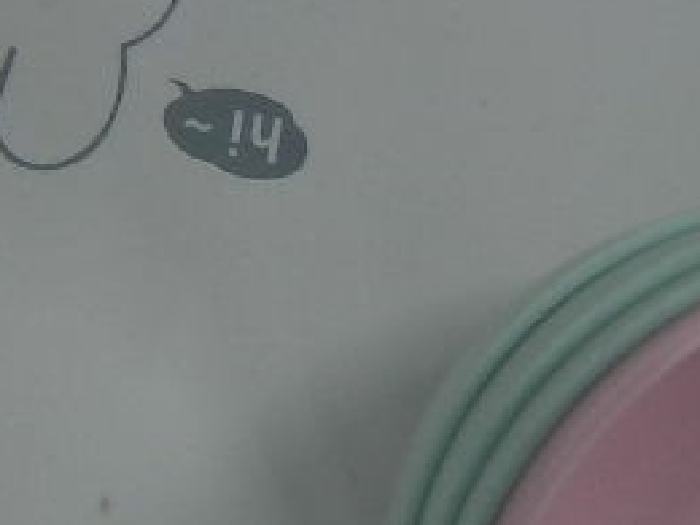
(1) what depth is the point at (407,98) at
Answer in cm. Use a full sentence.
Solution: The z-distance from the camera to the point at (407,98) is 24.8cm.
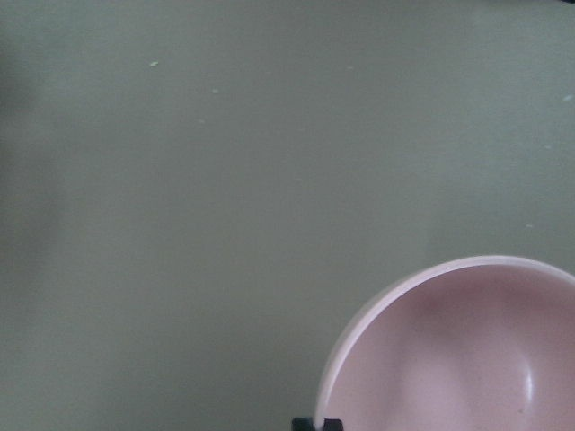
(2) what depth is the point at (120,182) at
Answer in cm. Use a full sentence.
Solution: The z-distance from the camera to the point at (120,182) is 25.7cm.
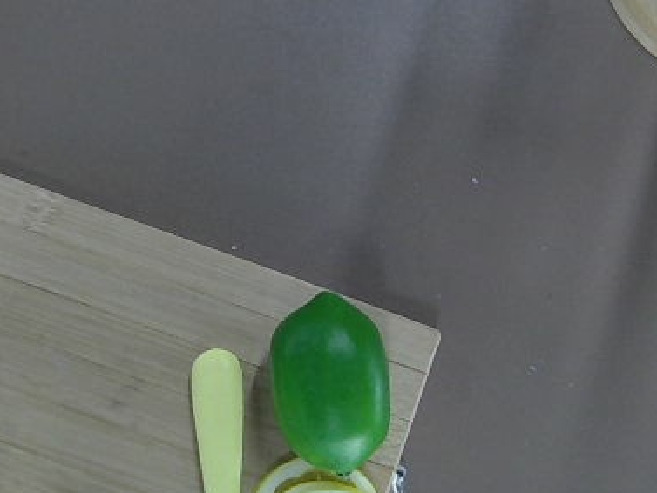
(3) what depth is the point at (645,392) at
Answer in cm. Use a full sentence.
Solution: The z-distance from the camera to the point at (645,392) is 37.4cm.
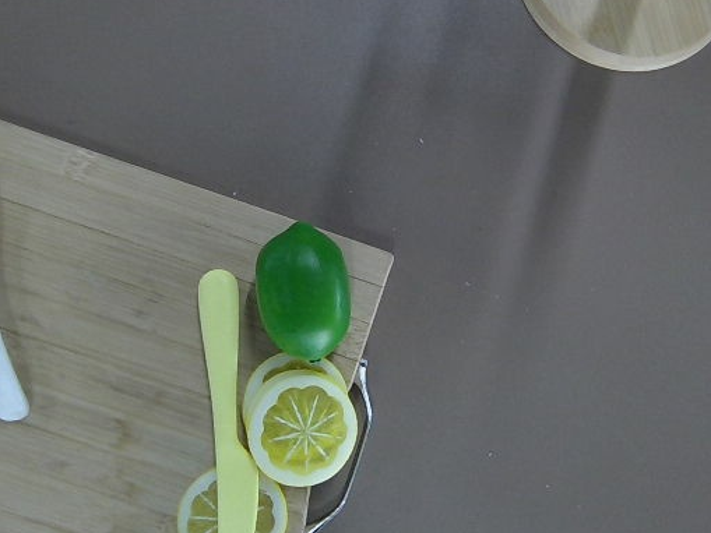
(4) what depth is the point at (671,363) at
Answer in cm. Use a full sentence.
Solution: The z-distance from the camera to the point at (671,363) is 39.0cm.
